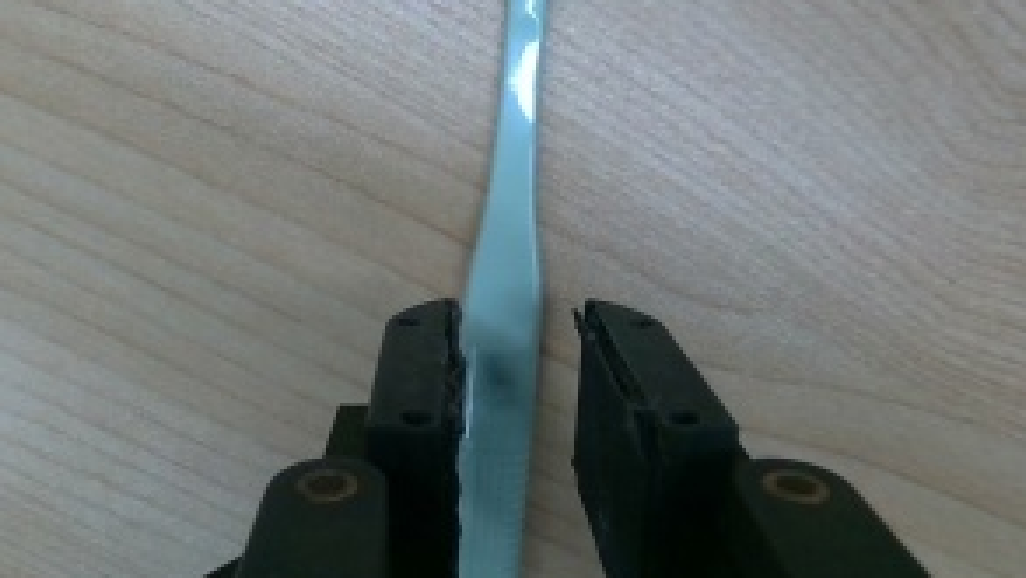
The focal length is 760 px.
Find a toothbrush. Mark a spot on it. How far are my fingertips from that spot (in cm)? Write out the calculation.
Where the fingertips would meet: pixel (513, 359), depth ≈ 11.2 cm
Toothbrush: pixel (495, 509), depth ≈ 12.2 cm
Ahead = object depth - fingertip depth = 12.2 - 11.2 = 1.0 cm
Right of the fingertips ≈ -0.2 cm
Down from the fingertips ≈ 2.5 cm
Straight-line distance = √(ahead² + right² + down²) = √(1.0² + (-0.2)² + 2.5²) = 2.7 cm
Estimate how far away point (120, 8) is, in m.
0.118
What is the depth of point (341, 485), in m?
0.072
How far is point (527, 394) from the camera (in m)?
0.108
